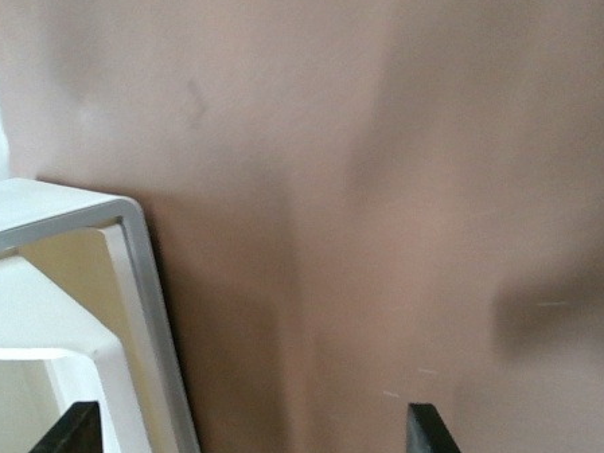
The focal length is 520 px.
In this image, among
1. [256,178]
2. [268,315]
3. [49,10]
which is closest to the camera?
[256,178]

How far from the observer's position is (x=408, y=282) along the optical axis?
0.188m

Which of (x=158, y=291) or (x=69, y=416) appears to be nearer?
(x=69, y=416)

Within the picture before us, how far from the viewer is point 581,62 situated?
4.94 inches

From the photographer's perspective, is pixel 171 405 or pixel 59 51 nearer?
pixel 171 405

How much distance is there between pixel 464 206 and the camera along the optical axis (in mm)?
161

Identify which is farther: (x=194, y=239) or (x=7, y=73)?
(x=7, y=73)

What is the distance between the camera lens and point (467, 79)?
150mm

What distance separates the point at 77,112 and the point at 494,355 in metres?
0.389

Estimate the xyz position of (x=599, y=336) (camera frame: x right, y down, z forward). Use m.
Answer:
(0.078, 0.029, 0.139)

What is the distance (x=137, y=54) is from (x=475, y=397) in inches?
10.41

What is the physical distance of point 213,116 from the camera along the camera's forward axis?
0.264m

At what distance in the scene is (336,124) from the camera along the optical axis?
0.195 metres

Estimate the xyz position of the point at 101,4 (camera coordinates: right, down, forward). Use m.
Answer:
(-0.131, -0.145, 0.338)

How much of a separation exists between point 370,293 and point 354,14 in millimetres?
102

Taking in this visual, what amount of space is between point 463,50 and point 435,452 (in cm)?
10.7

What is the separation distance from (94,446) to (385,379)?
114mm

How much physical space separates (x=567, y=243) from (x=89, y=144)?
15.24 inches

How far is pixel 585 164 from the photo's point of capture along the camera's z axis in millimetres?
131

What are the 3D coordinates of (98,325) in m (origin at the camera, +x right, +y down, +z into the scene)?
(-0.085, 0.042, 0.215)

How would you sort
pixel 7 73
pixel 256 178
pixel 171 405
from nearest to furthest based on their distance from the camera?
pixel 256 178 → pixel 171 405 → pixel 7 73

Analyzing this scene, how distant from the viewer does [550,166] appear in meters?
0.138

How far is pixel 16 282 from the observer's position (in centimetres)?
27.9
